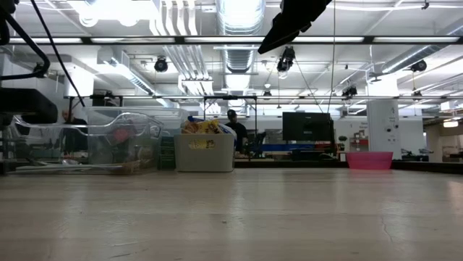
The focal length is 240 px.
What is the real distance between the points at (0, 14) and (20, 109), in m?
0.097
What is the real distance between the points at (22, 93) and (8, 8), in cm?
8.5
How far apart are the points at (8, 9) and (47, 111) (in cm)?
10.8
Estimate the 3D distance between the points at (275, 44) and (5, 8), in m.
0.411
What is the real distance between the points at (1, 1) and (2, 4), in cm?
0.3
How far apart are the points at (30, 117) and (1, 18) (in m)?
0.112
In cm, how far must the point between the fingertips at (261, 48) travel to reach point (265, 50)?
4.1
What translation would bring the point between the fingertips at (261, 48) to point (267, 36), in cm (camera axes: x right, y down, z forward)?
0.4, -0.4, -4.6
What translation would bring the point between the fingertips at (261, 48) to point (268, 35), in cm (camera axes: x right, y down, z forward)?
0.5, -0.5, -4.7
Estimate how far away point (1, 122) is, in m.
0.276
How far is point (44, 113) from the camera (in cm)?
26.8
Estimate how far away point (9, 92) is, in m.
0.246
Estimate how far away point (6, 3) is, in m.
0.228
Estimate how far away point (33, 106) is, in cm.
25.1
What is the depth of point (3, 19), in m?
0.254
